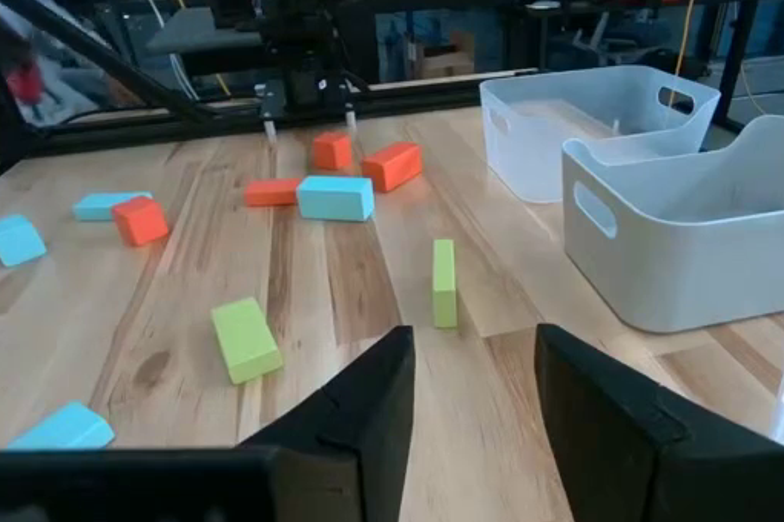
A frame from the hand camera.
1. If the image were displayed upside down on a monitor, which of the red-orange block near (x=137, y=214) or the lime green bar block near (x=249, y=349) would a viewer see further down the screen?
the red-orange block
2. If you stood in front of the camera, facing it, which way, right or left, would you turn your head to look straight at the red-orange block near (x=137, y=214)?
right
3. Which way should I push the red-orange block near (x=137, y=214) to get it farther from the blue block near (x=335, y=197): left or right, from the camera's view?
left
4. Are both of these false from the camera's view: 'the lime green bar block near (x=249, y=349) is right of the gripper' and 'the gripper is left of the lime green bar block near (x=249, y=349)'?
yes
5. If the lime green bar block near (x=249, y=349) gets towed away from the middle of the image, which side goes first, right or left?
left
